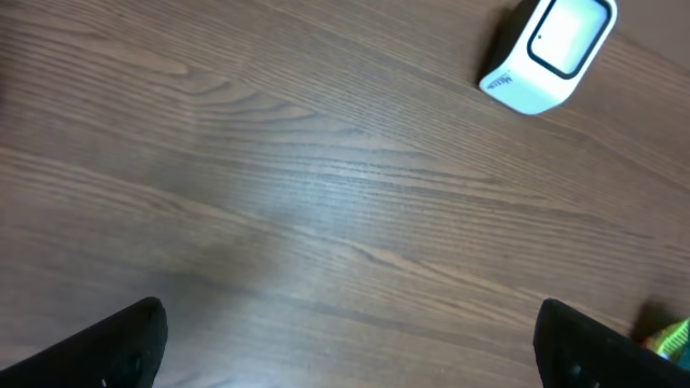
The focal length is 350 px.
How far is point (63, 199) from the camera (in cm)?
31.2
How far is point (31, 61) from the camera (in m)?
0.307
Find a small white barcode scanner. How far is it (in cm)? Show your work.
Pixel: (554, 33)
Endpoints: (507, 20), (585, 68)
Span in the image = √((585 - 507)² + (68 - 20)²) = 92 px
Real span ≈ 10.4 cm
Depth = focal length × real span / span in the image = 350 × 10.4 / 92 = 39.6 cm
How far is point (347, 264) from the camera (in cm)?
38.0
